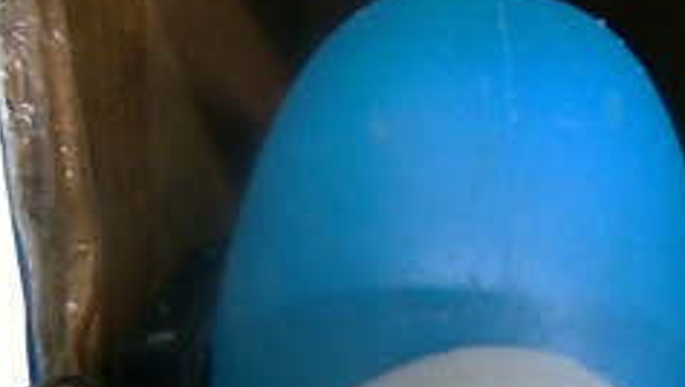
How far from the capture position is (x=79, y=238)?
69 millimetres

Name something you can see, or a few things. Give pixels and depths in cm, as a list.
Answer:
- blue bottle [463, 249]: 6.3 cm

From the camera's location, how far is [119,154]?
7.8 cm

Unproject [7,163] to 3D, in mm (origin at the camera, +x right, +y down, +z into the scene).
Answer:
(-34, -3, 66)

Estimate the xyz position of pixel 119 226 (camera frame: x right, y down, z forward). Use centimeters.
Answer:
(-2.6, 0.4, 7.4)

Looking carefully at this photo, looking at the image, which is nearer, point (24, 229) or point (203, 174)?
point (24, 229)

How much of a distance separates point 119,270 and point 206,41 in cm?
5.6

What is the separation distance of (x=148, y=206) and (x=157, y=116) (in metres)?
0.019

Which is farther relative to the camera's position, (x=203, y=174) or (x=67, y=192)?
(x=203, y=174)

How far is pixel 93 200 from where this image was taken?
0.071 metres

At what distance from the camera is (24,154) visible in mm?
65

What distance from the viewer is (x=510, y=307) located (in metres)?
0.063

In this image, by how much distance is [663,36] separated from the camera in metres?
0.130

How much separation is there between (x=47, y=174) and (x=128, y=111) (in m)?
0.017

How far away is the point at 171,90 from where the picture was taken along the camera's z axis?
96mm

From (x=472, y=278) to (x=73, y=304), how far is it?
0.044 m

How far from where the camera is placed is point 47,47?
0.064 meters
